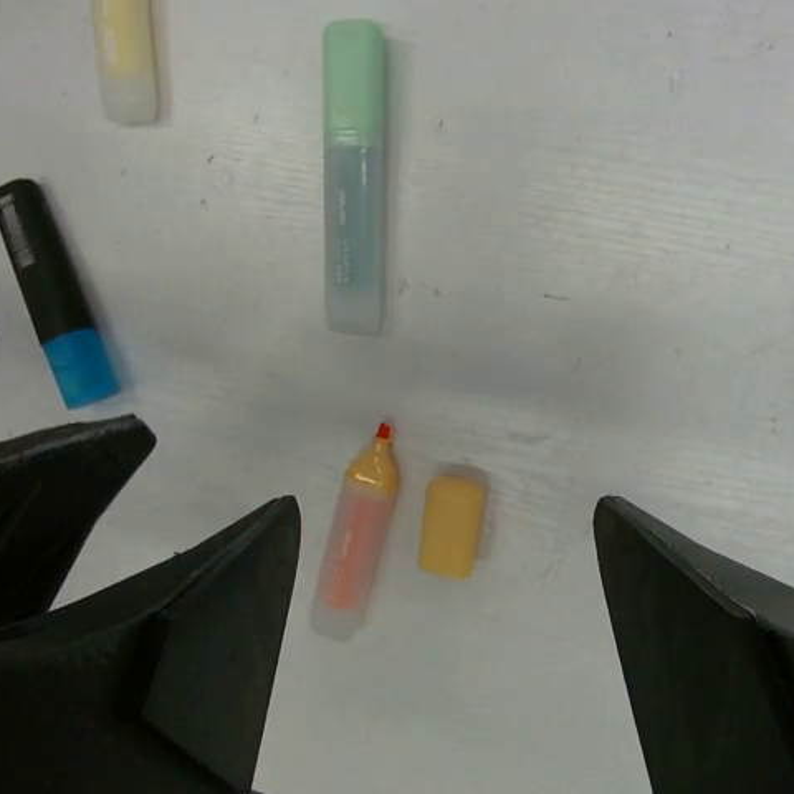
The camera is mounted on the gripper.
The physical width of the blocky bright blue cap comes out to 2.5 cm.
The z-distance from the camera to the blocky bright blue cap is 29.3 cm.
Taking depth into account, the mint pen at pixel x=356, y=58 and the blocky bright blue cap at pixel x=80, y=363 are 18.0 cm apart.
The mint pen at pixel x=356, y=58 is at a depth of 24.4 cm.
